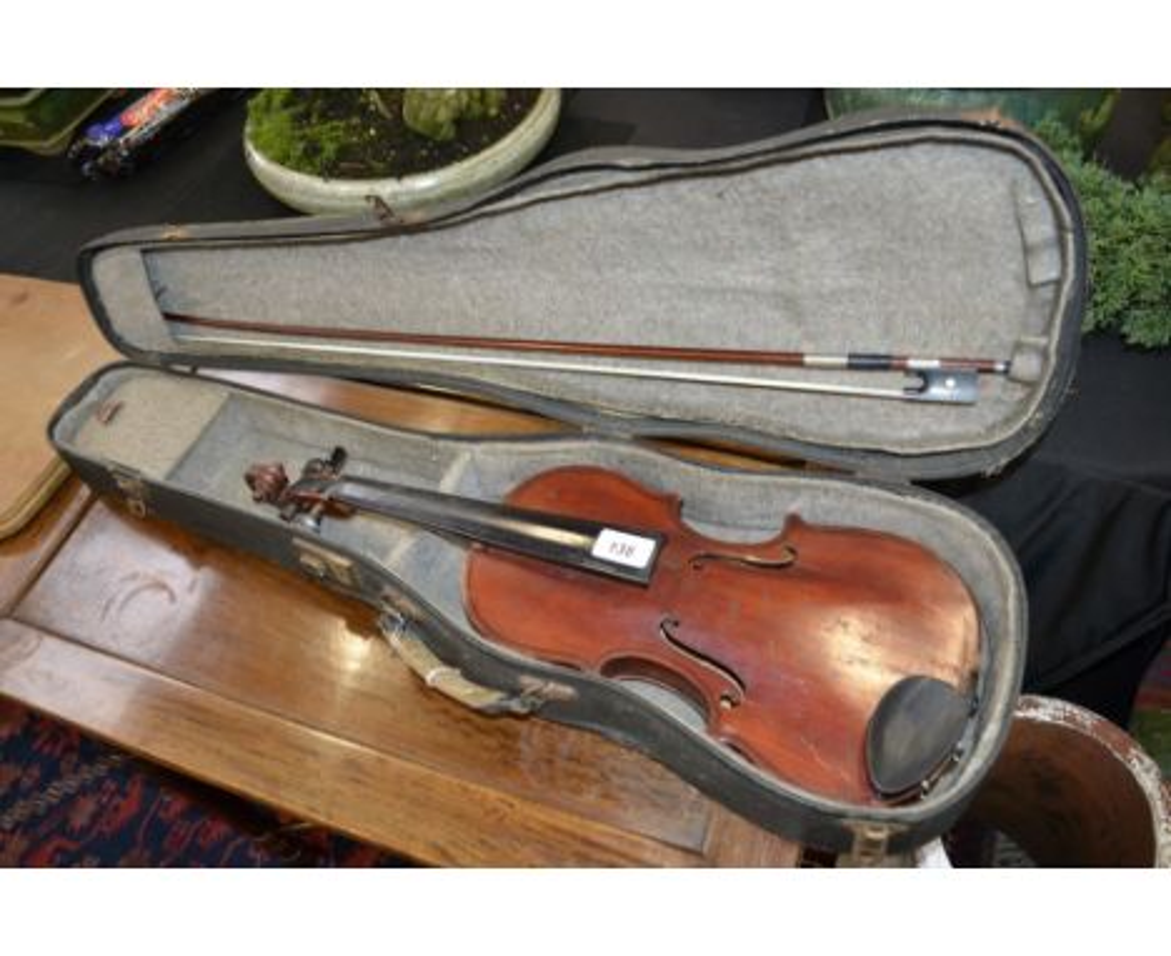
Say whether the white planter is located less than 100 inches from the camera that shot this. (yes/no)

Yes

the camera and the violin case more than 15 inches apart? (yes/no)

Yes

What distance separates the violin bow from the camera?

35.8 inches

How far from the camera would you say the spot at pixel (641,346) is?

39.2 inches

Find the depth of the spot at pixel (153,401).

45.3 inches

